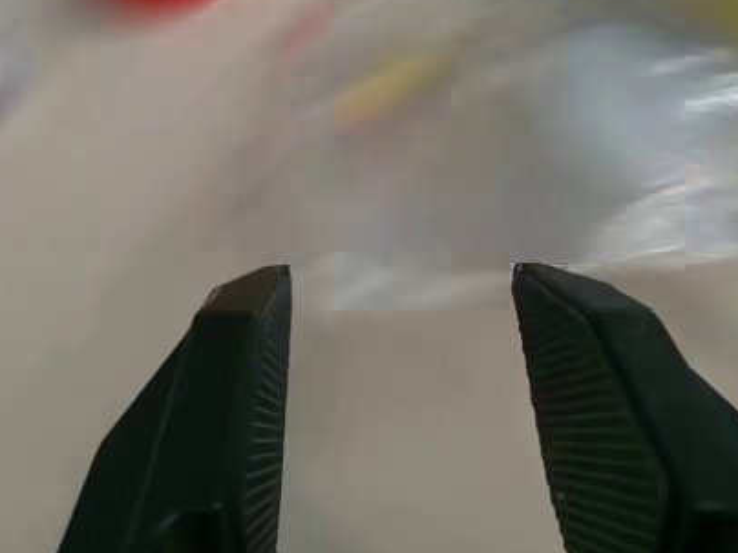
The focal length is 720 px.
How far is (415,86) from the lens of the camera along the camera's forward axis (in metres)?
0.302

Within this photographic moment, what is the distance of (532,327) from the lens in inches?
3.89

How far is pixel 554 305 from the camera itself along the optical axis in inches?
3.44

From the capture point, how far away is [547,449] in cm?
9.5

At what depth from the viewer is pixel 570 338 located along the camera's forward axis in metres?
0.083

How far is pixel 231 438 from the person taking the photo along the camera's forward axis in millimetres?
65

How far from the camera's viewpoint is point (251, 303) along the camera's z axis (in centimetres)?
8.2
